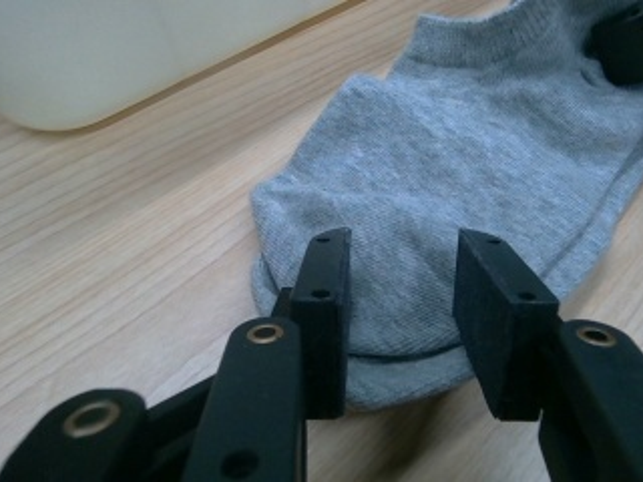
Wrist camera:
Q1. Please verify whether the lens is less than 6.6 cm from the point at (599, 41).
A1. No

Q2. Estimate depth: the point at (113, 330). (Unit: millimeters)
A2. 117 mm

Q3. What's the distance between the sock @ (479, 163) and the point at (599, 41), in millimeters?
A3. 67 mm

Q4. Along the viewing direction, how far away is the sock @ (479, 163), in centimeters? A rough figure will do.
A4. 12 cm

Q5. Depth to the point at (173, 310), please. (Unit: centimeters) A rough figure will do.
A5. 12 cm

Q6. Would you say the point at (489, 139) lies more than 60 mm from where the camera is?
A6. Yes

